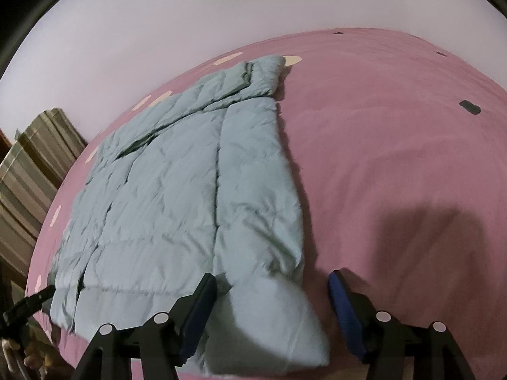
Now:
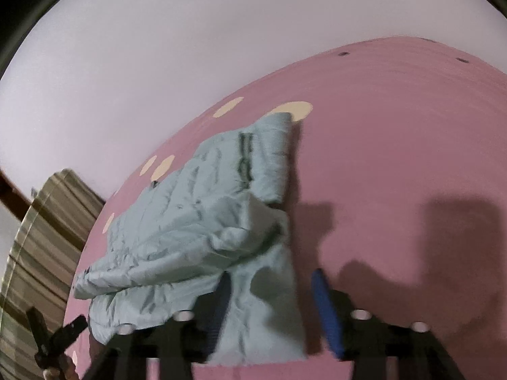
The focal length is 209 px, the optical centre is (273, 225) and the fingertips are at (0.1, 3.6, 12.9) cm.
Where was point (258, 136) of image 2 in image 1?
[258, 64]
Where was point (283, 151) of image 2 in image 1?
[276, 72]
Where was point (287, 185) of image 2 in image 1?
[276, 91]
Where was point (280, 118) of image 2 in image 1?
[276, 57]
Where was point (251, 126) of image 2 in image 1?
[253, 60]
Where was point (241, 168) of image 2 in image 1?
[244, 76]
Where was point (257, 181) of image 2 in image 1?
[256, 82]
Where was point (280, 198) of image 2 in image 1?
[272, 91]
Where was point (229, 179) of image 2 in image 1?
[234, 81]
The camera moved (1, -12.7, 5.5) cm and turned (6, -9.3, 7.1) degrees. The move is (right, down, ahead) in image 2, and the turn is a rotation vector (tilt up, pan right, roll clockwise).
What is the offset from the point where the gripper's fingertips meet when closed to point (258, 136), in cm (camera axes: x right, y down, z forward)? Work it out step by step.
In image 1: (258, 64)
Lens distortion: too large to triangulate
Depth ~ 25.4 cm
Right of the camera ~ -1.9 cm
Down from the camera ~ -11.6 cm
Offset = (right, down, depth) - fingertips = (-1.9, -11.6, 25.4) - (0.1, 3.6, 12.9) = (-2.0, -15.2, 12.5) cm
Between the fingers? no
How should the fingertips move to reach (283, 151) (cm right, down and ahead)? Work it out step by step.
In image 1: (276, 72)
Lens distortion: too large to triangulate
Depth ~ 22.8 cm
Right of the camera ~ 1.2 cm
Down from the camera ~ -8.4 cm
Offset = (right, down, depth) - fingertips = (1.2, -8.4, 22.8) - (0.1, 3.6, 12.9) = (1.1, -12.0, 9.9) cm
Between the fingers? no
